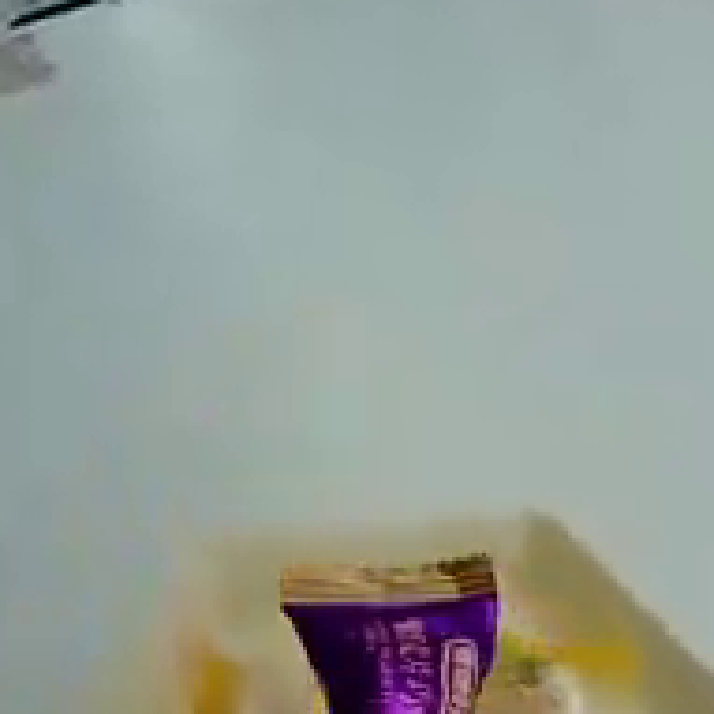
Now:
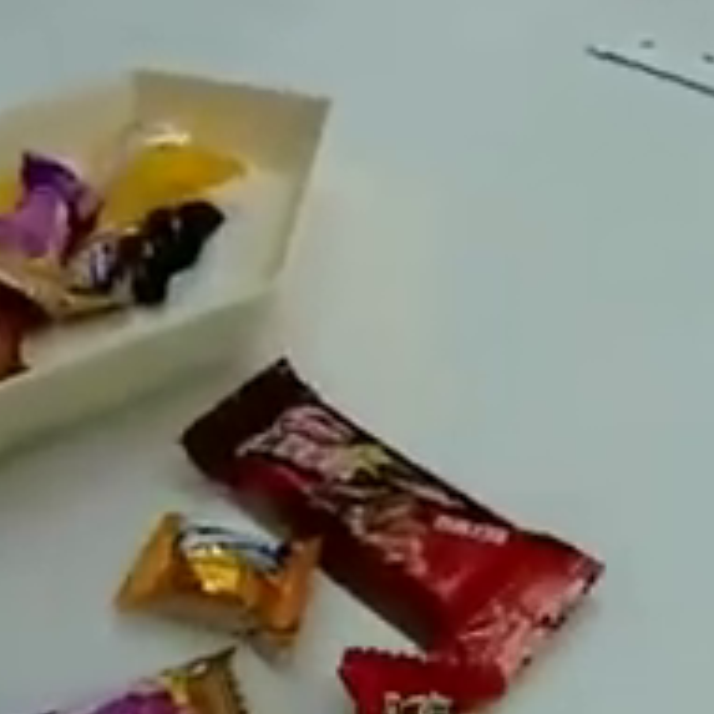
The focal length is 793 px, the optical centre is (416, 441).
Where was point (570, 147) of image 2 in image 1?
out of view
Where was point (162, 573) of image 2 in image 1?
out of view
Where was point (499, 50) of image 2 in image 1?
out of view
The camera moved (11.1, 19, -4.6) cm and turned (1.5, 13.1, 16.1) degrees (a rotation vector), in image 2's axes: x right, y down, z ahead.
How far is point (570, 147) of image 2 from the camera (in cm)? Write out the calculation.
In image 1: out of view, so can't triangulate
Depth by eye ≈ 30.9 cm
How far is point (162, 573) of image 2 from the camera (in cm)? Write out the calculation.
In image 1: out of view, so can't triangulate
Depth by eye ≈ 16.2 cm
